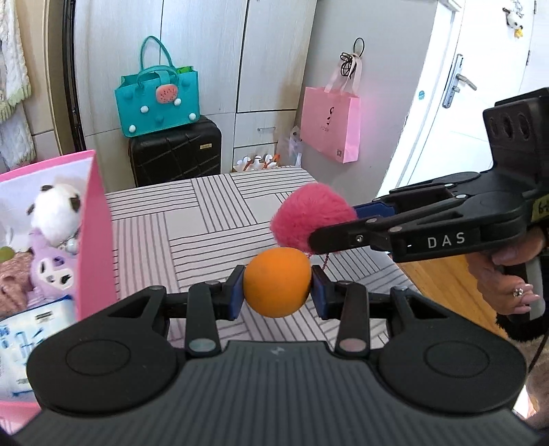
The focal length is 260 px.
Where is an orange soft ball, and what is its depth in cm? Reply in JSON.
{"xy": [277, 282], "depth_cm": 12.8}
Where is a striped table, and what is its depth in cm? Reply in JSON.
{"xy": [220, 206], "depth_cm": 38.4}
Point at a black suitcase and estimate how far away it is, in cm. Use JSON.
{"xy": [177, 154], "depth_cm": 87.5}
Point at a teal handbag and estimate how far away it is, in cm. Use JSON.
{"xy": [158, 100], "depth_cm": 73.9}
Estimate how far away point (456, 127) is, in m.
0.826
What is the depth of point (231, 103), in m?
1.096
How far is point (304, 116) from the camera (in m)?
1.097
